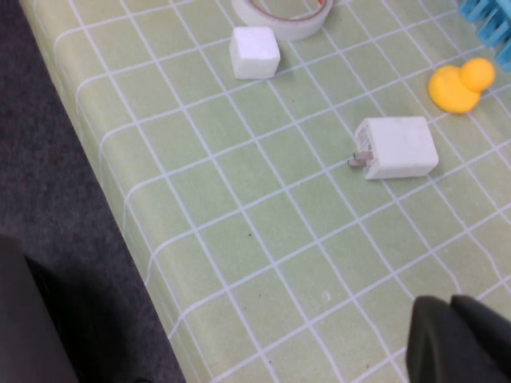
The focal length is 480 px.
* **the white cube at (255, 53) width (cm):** 4.0
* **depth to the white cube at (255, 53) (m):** 0.380
